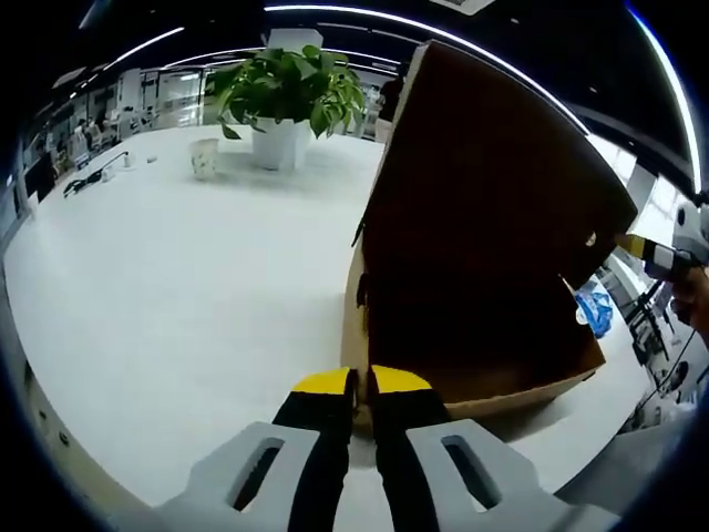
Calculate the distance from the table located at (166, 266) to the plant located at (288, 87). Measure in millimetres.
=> Roughly 359 millimetres
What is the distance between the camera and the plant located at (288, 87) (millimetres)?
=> Roughly 320 millimetres
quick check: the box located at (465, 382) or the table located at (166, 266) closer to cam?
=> The box
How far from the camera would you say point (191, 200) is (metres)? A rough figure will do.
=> Roughly 0.33 metres
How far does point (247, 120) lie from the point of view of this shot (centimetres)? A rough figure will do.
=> Roughly 37 centimetres
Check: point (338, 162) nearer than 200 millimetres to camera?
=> Nope
